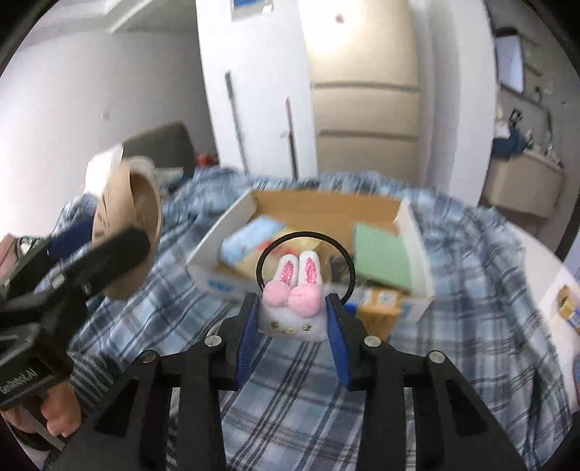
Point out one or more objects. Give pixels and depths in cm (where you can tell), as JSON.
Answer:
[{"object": "cardboard box", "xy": [225, 250], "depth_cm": 26.4}, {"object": "bunny hair tie", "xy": [292, 304]}, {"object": "green card", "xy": [381, 259], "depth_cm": 22.9}, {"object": "plaid cloth", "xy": [471, 290], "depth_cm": 18.9}, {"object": "bare bench", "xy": [537, 261]}, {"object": "gold carton", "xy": [377, 308], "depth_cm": 14.4}]

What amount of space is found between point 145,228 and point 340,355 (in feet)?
0.346

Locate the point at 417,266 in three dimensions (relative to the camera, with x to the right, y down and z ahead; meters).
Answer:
(0.135, 0.026, 0.205)

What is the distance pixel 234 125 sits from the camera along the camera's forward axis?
1.558m

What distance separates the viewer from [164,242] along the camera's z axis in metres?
0.309

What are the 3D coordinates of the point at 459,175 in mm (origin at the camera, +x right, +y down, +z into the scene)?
(953, -371, 940)

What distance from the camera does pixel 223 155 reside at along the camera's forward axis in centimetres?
175.5

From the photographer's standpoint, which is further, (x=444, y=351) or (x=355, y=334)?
(x=444, y=351)

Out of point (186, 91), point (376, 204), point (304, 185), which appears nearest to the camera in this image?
point (376, 204)

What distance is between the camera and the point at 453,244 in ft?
0.813

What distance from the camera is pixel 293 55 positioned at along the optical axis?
1.122 metres

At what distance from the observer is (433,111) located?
3.600 ft

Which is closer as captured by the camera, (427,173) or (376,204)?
(376,204)

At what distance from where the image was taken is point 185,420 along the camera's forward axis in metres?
0.039

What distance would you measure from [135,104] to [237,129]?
161.2 cm

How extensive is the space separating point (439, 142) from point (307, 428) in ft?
5.110

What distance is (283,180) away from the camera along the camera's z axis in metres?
0.450

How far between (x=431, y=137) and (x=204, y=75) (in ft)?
5.878
